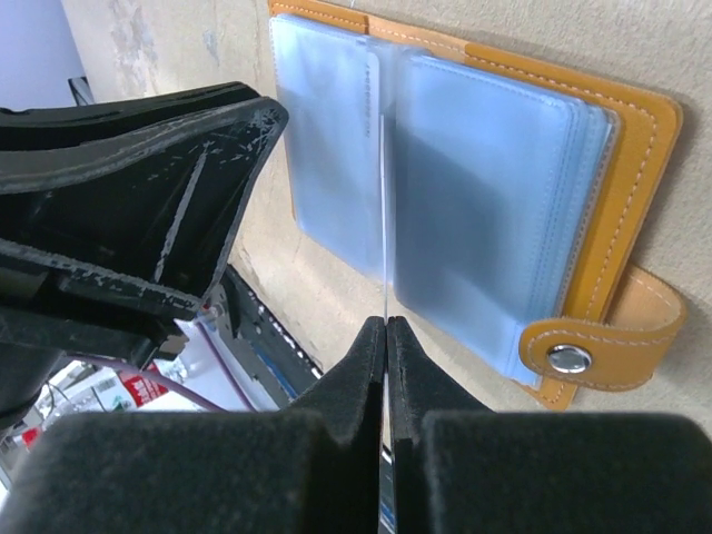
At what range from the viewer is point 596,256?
115 mm

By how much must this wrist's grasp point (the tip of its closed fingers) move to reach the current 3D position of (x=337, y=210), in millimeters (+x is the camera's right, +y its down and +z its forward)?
(-17, -41, 53)

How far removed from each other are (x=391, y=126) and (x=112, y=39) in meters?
0.352

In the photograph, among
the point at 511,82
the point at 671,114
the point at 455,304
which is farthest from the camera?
the point at 455,304

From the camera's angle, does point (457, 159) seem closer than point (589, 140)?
No

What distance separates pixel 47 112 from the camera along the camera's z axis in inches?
6.50

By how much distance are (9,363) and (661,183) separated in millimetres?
187

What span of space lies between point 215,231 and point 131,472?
6.27 inches

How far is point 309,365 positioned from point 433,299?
0.184 metres

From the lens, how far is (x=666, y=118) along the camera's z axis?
93 millimetres

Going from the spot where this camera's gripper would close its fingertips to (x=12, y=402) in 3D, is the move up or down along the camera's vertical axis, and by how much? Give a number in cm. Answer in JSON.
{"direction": "down", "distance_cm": 2.6}

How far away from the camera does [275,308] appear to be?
357 mm

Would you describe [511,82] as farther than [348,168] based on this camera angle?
No

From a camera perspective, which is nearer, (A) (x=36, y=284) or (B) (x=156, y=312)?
(A) (x=36, y=284)

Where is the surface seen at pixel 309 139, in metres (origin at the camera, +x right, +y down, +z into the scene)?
(-0.018, -0.051, 0.197)

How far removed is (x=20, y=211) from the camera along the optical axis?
139mm

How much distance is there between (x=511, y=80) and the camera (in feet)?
0.380

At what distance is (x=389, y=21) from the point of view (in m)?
0.150

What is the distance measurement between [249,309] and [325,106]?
24.8 cm

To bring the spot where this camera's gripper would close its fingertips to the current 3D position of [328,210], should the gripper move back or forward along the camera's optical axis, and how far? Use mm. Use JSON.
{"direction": "forward", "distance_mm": 58}

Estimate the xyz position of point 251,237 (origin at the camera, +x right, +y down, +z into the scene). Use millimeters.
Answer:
(-70, -20, 333)

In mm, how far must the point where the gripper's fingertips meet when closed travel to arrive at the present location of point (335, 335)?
142

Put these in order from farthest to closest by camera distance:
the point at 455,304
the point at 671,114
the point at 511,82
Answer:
the point at 455,304 → the point at 511,82 → the point at 671,114

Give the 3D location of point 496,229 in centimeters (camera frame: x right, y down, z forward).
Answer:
(4.0, -1.1, 13.5)

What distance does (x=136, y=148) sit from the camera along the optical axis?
15.1cm

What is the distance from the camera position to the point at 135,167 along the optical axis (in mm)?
156

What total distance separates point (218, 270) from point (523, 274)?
0.111m
